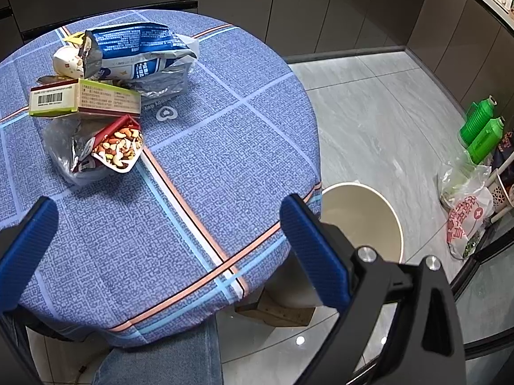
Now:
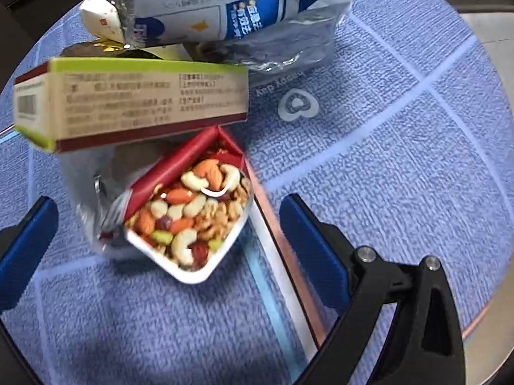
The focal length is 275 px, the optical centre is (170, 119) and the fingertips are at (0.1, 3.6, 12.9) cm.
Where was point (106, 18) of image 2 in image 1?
[69, 64]
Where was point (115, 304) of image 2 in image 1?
[78, 215]
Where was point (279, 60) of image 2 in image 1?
[156, 91]
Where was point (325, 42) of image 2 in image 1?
[181, 82]
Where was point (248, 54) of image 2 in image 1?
[141, 86]
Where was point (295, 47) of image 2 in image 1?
[165, 84]
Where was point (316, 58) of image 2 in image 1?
[176, 90]
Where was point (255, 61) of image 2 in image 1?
[144, 91]
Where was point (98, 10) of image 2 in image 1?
[64, 59]
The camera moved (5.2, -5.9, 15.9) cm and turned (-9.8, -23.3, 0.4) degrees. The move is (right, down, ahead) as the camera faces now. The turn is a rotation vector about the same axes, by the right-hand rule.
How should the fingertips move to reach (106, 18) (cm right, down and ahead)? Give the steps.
Same point in image 1: (69, 64)
Lens distortion: too large to triangulate
Depth by eye ≈ 17.7 cm
Right of the camera ≈ -4.4 cm
Down from the camera ≈ -7.0 cm
From the fingertips = (right, down, depth) − fingertips = (-4.4, -7.0, 17.7) − (0.1, 3.6, 12.9) = (-4.5, -10.6, 4.8) cm
Between the fingers? no
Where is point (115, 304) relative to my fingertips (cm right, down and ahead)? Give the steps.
Same point in image 1: (78, 215)
Lens distortion: too large to triangulate
Depth by eye ≈ 13.6 cm
Right of the camera ≈ -3.3 cm
Down from the camera ≈ 11.1 cm
From the fingertips = (right, down, depth) − fingertips = (-3.3, 11.1, 13.6) − (0.1, 3.6, 12.9) = (-3.4, 7.5, 0.7) cm
Between the fingers? no
